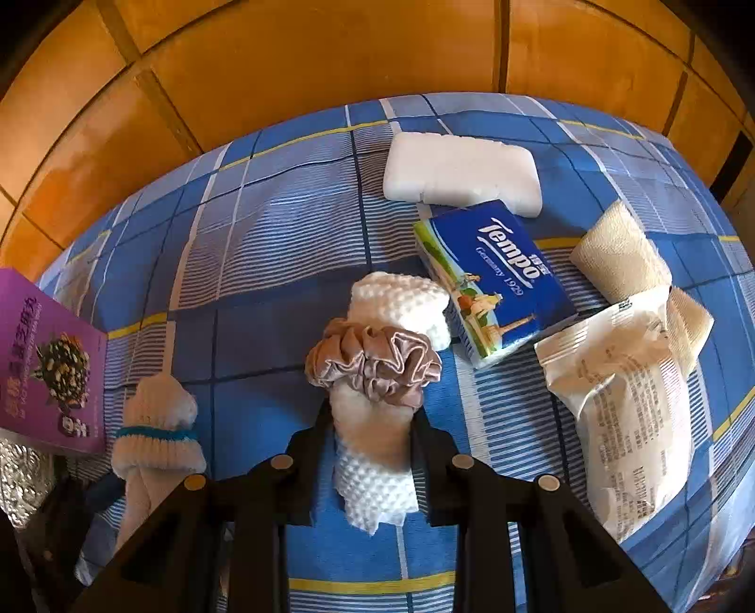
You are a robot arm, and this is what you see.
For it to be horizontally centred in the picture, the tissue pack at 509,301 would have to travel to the left.
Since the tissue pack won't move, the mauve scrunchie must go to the right in the image to meet it.
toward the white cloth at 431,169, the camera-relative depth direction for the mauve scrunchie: farther
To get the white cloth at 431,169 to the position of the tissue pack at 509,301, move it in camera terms 2.2cm right, 8.3cm down and 4.0cm back.
